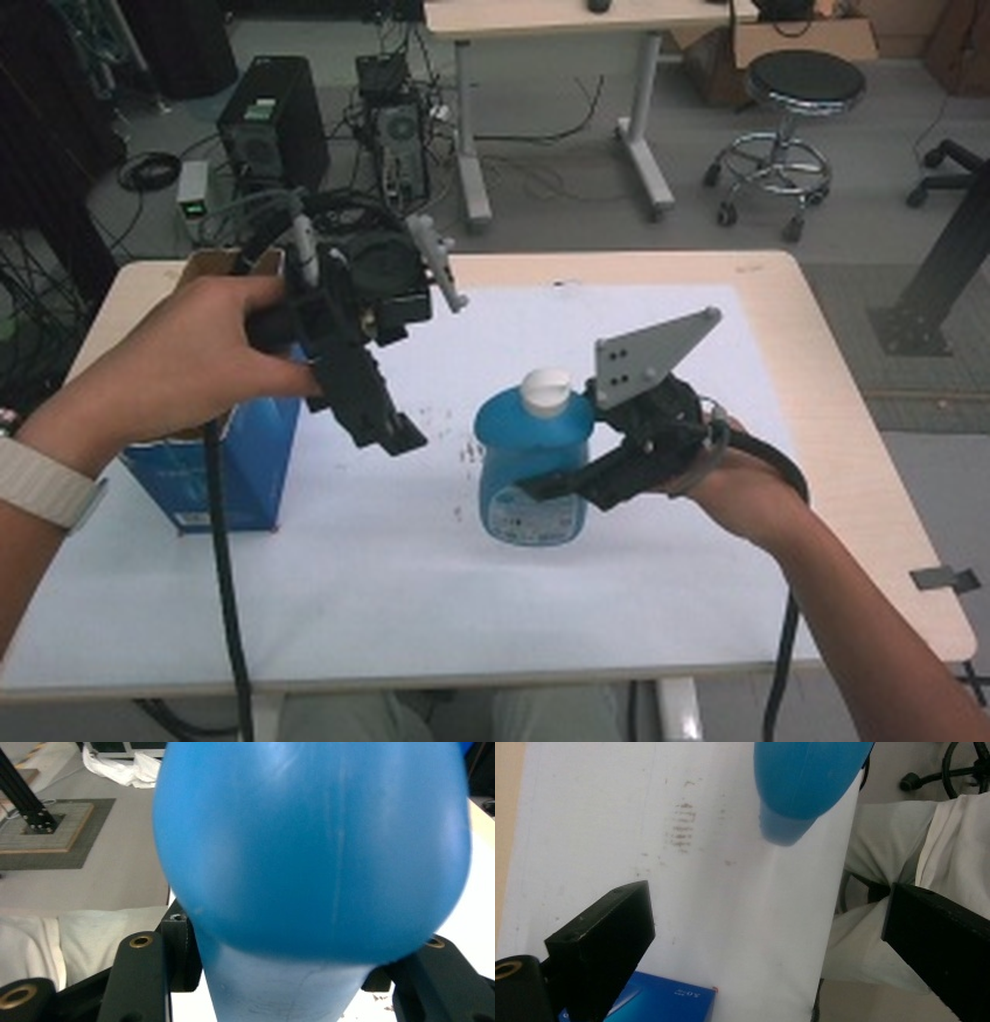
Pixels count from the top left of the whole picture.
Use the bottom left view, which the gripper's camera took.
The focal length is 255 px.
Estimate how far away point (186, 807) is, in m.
0.048
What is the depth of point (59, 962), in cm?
39.3
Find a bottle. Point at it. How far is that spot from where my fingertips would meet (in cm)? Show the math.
Where the fingertips would meet: pixel (266, 896), depth ≈ 11.2 cm
Bottle: pixel (310, 847), depth ≈ 4.4 cm
Ahead = object depth - fingertip depth = 4.4 - 11.2 = -6.8 cm
Right of the fingertips ≈ 0.2 cm
Down from the fingertips ≈ -1.2 cm
Straight-line distance = √(ahead² + right² + down²) = √((-6.8)² + 0.2² + (-1.2)²) = 6.9 cm
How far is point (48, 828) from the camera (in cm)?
143.3
